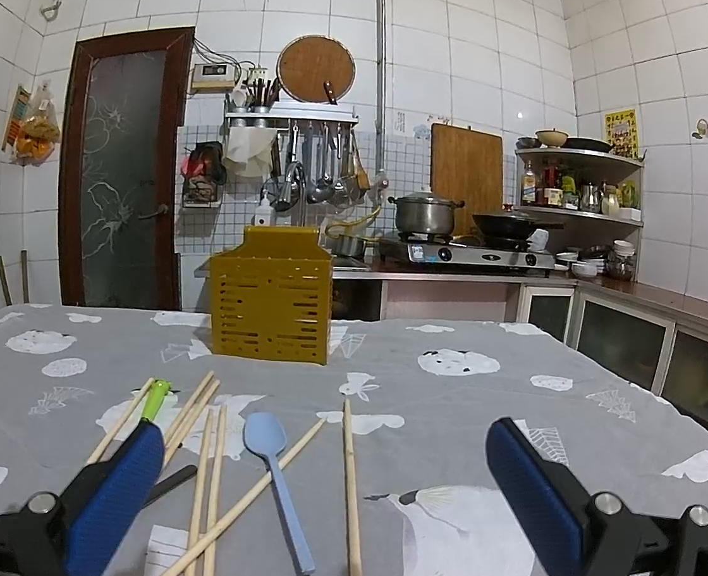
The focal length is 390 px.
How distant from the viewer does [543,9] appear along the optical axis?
189.0 cm

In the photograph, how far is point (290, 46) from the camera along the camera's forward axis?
1.584 meters

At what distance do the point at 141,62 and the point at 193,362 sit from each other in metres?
1.771

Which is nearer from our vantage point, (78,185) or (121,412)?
(121,412)

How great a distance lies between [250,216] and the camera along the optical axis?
1707 millimetres

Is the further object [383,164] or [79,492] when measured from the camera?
[383,164]

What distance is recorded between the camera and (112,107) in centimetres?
146.6

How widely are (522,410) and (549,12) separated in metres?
2.782

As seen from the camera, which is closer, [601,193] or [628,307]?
[628,307]

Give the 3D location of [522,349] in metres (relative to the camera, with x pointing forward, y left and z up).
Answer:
(0.560, -0.263, -0.092)

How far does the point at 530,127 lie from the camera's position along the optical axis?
6.481ft

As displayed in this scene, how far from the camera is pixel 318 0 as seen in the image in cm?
158.5

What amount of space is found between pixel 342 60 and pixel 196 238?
1.101 meters

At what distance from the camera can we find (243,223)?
67.16 inches

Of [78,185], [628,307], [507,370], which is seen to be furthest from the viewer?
[78,185]

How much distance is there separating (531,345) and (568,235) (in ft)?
5.950

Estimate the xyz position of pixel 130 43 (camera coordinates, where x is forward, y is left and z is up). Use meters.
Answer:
(1.407, 1.063, 1.229)

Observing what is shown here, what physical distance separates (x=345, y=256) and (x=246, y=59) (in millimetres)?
1062

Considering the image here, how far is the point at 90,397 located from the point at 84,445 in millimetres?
92

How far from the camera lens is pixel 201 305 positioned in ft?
5.661

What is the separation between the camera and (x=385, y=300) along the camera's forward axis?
1.334 m

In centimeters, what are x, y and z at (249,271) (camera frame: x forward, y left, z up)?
(46.2, 12.7, 2.0)

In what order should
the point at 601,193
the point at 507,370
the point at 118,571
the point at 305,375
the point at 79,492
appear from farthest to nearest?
the point at 601,193, the point at 507,370, the point at 305,375, the point at 118,571, the point at 79,492
